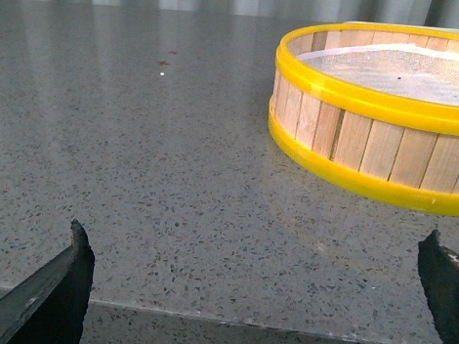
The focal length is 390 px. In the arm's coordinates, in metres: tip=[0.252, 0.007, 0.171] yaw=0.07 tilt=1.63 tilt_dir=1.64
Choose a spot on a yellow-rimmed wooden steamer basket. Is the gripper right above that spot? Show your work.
Yellow-rimmed wooden steamer basket: pixel (438, 157)
Going straight down, the gripper lands: below the image
Gap right in the image ≈ 0.117 m
Gap up in the image ≈ 0.116 m
Image right, in the arm's axes = (cos(yaw), sin(yaw)) = (cos(0.07), sin(0.07)) = (0.998, 0.070)
Image up, in the arm's axes = (-sin(yaw), cos(yaw)) = (-0.070, 0.998)
Move = gap right * image right + gap up * image up = 0.117 * (0.998, 0.070) + 0.116 * (-0.070, 0.998) = (0.109, 0.124) m
New position = tip + move = (0.252, 0.007) + (0.109, 0.124) = (0.361, 0.131) m
Distance to move = sqrt(0.109^2 + 0.124^2) = 0.165 m
Lined up (within 0.02 m)? 0.165 >= 0.02, so no
